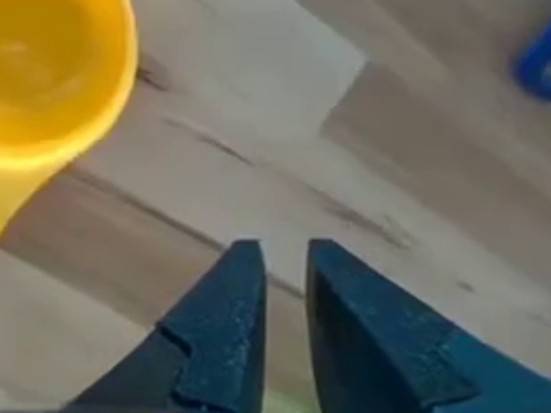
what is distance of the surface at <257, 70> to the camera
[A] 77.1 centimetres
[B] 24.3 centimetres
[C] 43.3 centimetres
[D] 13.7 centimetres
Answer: [B]
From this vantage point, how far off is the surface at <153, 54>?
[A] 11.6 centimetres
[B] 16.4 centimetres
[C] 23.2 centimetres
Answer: [C]
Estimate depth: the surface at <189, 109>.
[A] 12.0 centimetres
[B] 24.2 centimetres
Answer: [B]
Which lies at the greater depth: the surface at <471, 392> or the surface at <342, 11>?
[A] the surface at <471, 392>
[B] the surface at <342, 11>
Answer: [B]
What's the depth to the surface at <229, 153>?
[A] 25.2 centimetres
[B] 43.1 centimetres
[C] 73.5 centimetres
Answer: [A]
